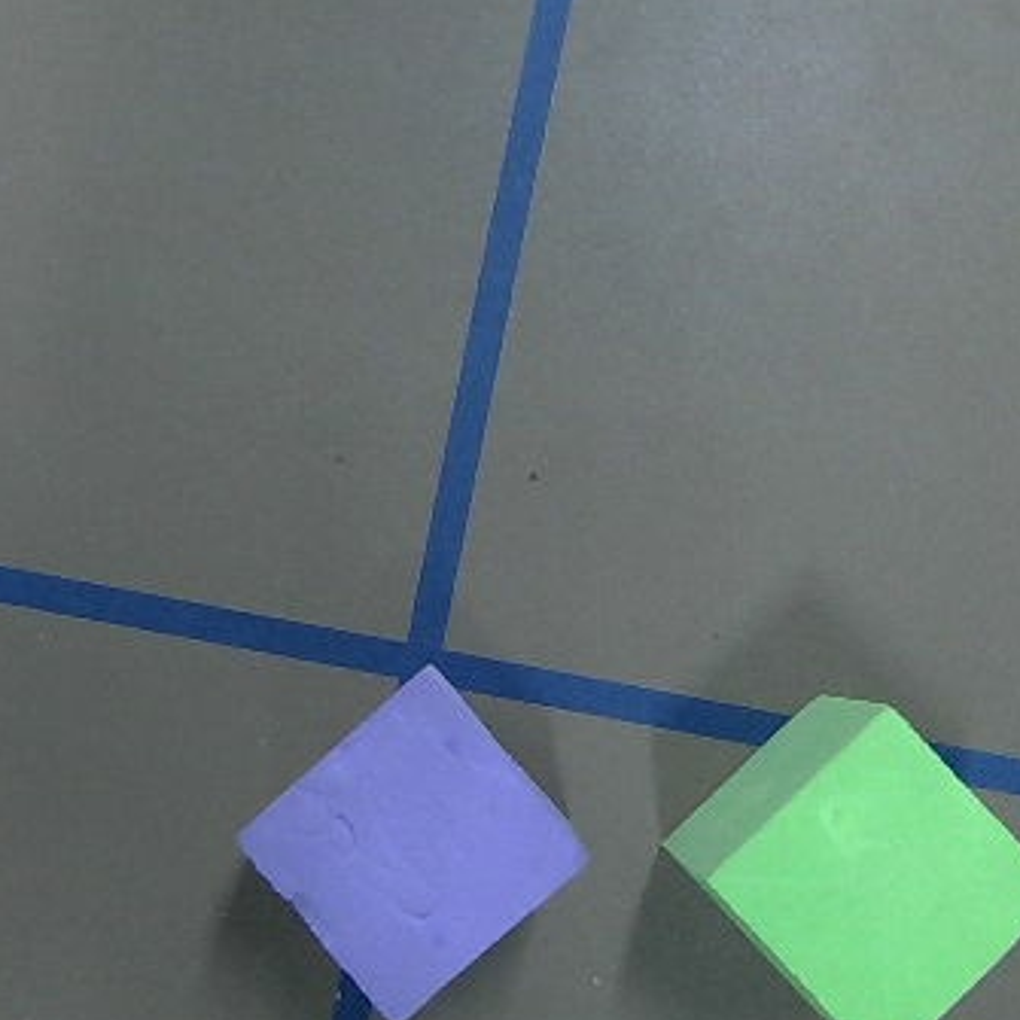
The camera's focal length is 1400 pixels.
Splitting the photo down the middle, which half would be wrong to throw away if the green cube at pixel (872, 878) is needed, left or right?
right
If you cut the photo in half but wanted to keep the green cube at pixel (872, 878), which half would you keep, left or right?
right
